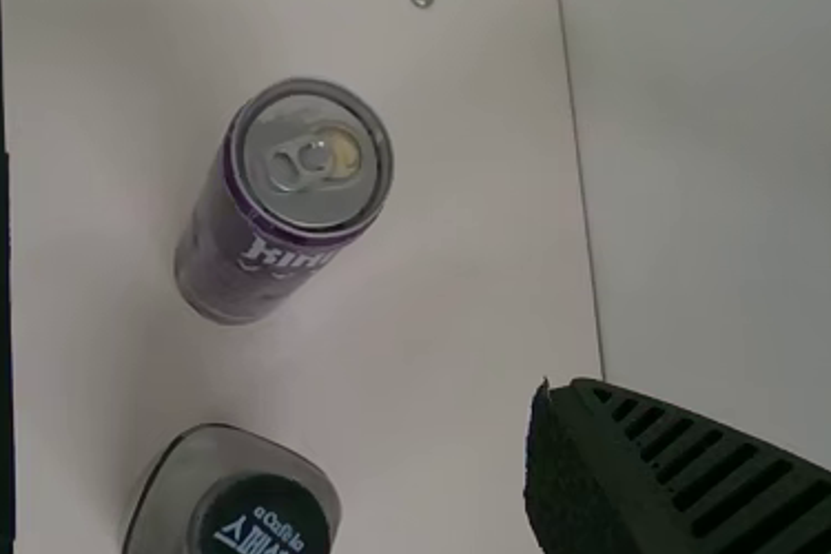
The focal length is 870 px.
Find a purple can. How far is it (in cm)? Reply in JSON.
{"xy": [300, 180], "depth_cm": 27.9}
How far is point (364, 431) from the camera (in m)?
0.429
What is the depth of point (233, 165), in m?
0.274
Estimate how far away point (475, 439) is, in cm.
44.3
